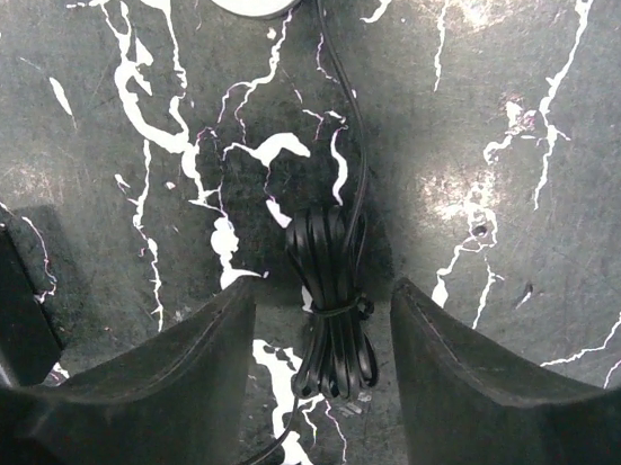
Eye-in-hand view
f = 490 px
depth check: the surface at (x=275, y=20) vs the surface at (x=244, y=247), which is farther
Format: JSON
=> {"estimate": "surface at (x=244, y=247)"}
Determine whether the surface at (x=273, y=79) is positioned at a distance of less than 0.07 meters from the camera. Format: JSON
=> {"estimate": false}
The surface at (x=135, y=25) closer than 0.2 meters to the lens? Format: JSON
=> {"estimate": true}
